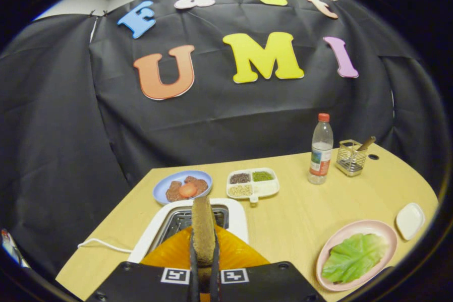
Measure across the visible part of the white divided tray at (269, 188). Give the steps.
Real size ≈ 16.7 cm
Opposite edges: (226, 188), (279, 183)
Size in the image = √((279 - 226)² + (188 - 183)²) = 53 px
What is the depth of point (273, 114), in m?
0.723
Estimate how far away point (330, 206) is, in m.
0.318
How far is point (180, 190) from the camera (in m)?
0.513
